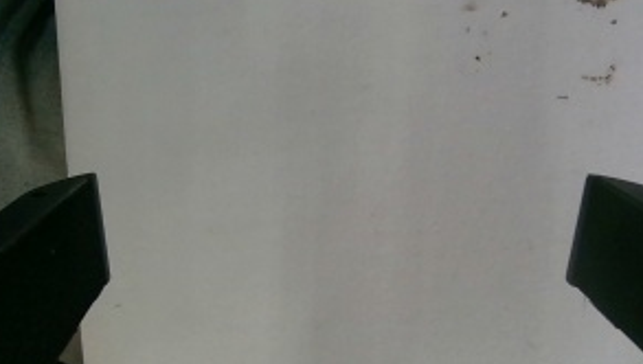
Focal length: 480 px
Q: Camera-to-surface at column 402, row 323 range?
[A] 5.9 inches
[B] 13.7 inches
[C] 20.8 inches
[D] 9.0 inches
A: D
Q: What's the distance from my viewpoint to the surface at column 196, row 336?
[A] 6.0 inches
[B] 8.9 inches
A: B
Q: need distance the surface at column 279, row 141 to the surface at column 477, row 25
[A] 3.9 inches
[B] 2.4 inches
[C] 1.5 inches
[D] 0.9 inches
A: A
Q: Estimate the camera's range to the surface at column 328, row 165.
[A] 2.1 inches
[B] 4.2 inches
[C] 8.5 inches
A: C
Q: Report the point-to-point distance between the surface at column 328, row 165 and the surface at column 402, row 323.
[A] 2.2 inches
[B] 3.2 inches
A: B
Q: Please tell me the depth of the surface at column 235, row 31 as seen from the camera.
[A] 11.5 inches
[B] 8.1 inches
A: B
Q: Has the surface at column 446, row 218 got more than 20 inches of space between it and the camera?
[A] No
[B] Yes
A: A
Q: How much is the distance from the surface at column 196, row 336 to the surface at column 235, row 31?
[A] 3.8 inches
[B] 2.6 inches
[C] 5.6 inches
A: C
